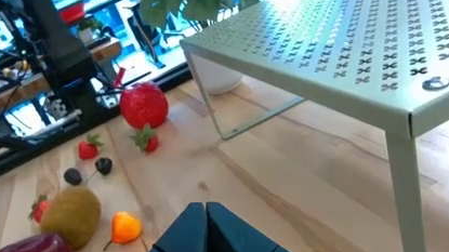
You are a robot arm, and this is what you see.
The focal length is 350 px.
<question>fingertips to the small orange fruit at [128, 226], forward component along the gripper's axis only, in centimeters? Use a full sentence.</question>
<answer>The small orange fruit at [128, 226] lies ahead of the gripper tips, along the gripper axis, by 20.8 centimeters.</answer>
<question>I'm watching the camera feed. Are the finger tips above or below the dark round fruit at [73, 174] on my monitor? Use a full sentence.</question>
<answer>The finger tips appear below the dark round fruit at [73, 174] in the picture.</answer>
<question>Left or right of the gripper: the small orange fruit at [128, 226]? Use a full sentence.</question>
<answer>The small orange fruit at [128, 226] lies to the gripper's left.</answer>
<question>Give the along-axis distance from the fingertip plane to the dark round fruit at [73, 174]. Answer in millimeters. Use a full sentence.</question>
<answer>Looking down the gripper's axis, the fingertips are behind the dark round fruit at [73, 174] by 381 millimeters.</answer>
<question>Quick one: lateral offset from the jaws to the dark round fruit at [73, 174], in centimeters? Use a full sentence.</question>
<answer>The side offset from the fingertips to the dark round fruit at [73, 174] works out to 16.4 centimeters to the left.</answer>
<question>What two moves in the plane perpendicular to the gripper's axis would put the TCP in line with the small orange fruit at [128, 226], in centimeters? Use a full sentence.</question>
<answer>Aligning the claw with the small orange fruit at [128, 226] in the end effector's frame takes 6.0 centimeters to the left and 12.8 centimeters down.</answer>
